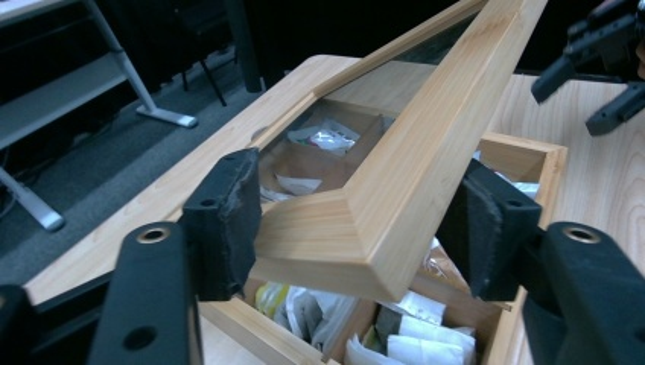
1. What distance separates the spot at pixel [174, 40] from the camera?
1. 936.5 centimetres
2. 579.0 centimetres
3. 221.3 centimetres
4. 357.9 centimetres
3. 221.3 centimetres
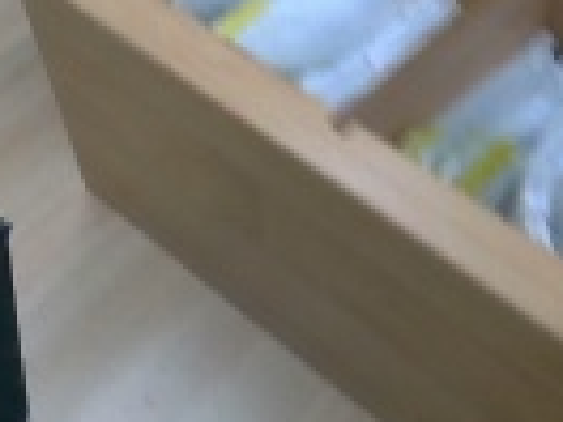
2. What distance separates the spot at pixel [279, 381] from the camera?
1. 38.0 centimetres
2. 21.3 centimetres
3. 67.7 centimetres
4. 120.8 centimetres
2. 21.3 centimetres
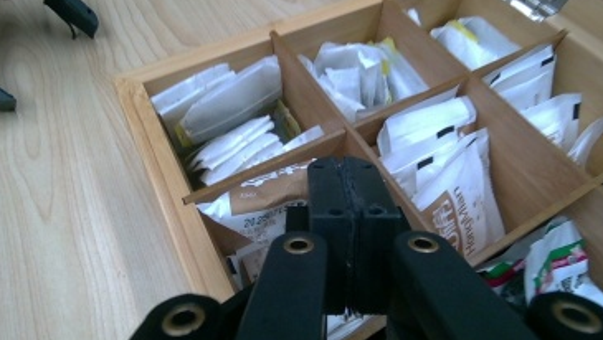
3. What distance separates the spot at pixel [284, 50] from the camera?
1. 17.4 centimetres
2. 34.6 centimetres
1. 17.4 centimetres
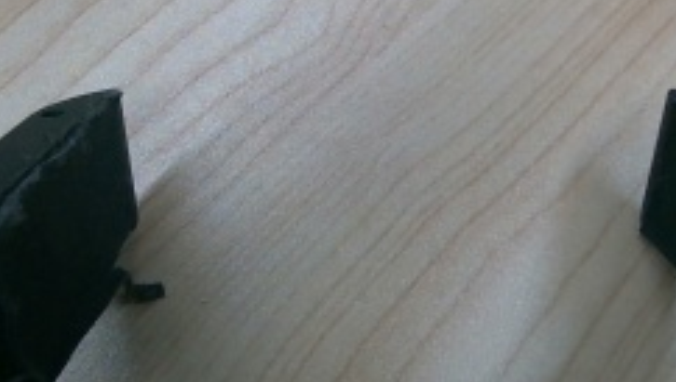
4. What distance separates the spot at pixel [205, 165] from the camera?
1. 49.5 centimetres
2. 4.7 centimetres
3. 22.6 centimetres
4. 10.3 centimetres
4. 10.3 centimetres
